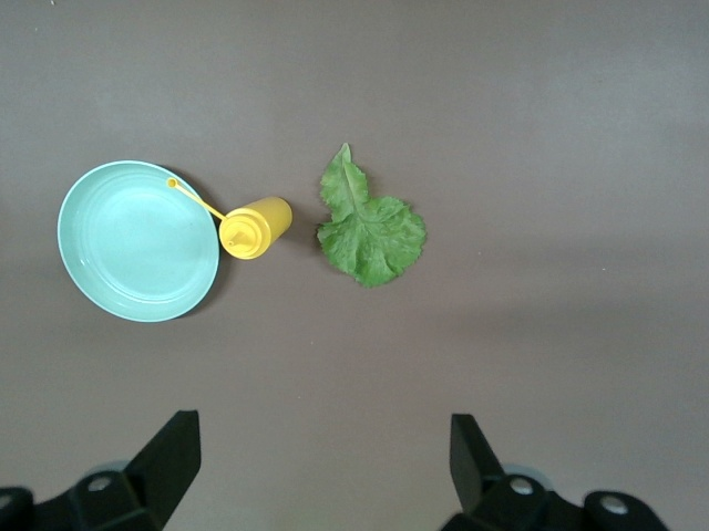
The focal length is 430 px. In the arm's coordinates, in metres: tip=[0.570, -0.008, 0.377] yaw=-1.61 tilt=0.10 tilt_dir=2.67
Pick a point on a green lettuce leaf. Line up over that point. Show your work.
Green lettuce leaf: at (372, 238)
Where the gripper would land: (357, 255)
Offset right in the picture ~ 0.018 m
Offset up in the picture ~ 0.020 m
Picture right, in the arm's axes = (cos(yaw), sin(yaw)) = (cos(-1.61), sin(-1.61)) = (-0.039, -0.999)
Picture up, in the arm's axes = (-sin(yaw), cos(yaw)) = (0.999, -0.039)
Move = offset right * picture right + offset up * picture up = 0.018 * (-0.039, -0.999) + 0.020 * (0.999, -0.039) = (0.019, -0.019) m
Target = tip + move = (0.570, -0.008) + (0.019, -0.019) = (0.589, -0.027) m
Length of the move = sqrt(0.019**2 + (-0.019)**2) = 0.027 m
Lined up before the move (within 0.02 m)? 0.027 >= 0.02, so no
